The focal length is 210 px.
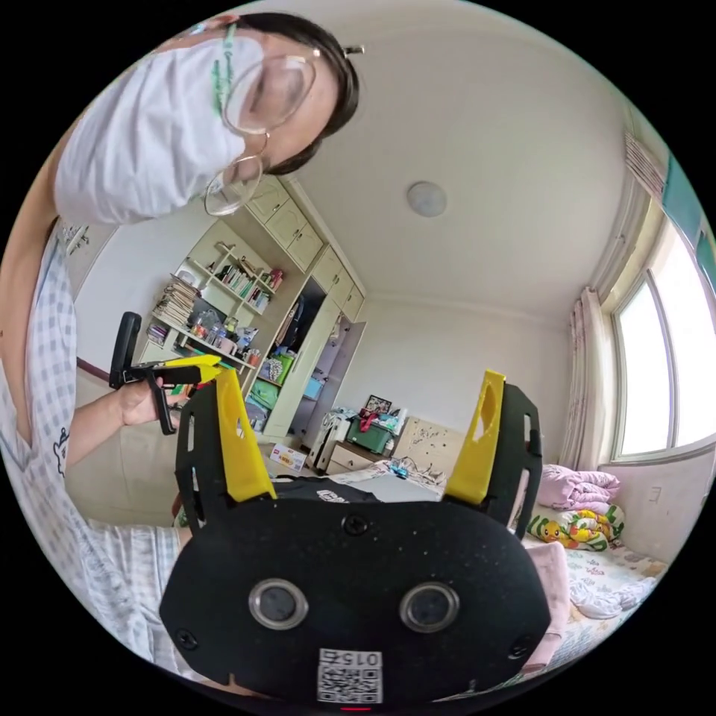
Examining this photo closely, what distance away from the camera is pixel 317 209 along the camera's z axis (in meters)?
2.175

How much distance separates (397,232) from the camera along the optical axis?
2202 millimetres

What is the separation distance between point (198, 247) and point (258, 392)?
1815 mm

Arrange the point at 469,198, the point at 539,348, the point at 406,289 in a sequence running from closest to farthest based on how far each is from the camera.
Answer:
the point at 469,198 < the point at 539,348 < the point at 406,289

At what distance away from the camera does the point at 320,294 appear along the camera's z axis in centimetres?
281.8

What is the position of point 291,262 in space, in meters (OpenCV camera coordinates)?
(-0.838, -1.227, 2.320)

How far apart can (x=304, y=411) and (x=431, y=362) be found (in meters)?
2.031

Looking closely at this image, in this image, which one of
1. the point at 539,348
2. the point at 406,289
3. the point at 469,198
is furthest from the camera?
the point at 406,289

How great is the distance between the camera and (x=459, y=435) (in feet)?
7.611

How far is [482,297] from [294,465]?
3283 mm

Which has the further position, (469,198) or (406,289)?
(406,289)

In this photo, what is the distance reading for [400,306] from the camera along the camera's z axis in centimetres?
329.5

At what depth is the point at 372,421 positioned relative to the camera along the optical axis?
2.453 m

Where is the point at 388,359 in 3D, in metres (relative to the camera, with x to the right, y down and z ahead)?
(0.428, -0.063, 3.042)

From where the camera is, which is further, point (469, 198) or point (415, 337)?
point (415, 337)

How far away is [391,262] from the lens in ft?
8.875

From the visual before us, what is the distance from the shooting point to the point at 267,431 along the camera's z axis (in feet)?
7.987

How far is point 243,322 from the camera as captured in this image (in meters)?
2.408

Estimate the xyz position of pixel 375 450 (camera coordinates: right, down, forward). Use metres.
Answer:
(0.184, 1.016, 2.316)

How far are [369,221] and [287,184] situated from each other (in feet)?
3.471

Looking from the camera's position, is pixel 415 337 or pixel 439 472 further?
pixel 415 337

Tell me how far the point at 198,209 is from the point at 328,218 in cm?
158.8

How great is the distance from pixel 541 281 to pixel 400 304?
2.102 m
